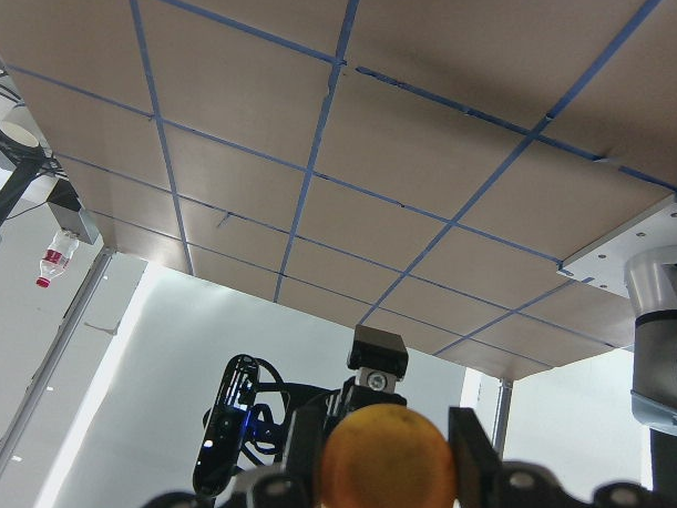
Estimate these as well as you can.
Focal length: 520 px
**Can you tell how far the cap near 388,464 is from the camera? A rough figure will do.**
0.16 meters.

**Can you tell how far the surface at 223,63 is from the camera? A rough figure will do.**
0.63 meters.

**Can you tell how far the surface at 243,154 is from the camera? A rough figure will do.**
0.80 meters.

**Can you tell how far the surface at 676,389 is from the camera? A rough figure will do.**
0.61 meters.

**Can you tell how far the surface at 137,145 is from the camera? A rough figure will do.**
0.86 meters.

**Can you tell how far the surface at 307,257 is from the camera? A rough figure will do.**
1.10 meters.

